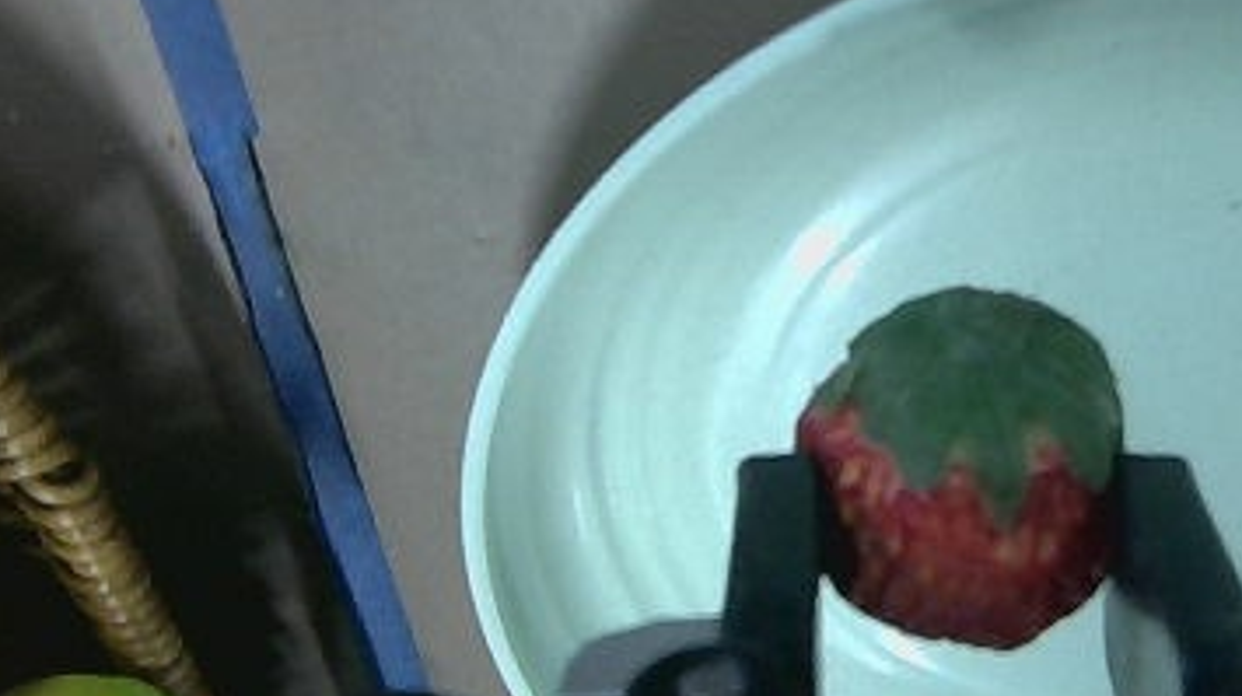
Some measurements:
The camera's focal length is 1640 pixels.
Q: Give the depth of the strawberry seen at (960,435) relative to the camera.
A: ~144mm
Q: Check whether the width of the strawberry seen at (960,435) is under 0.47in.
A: no
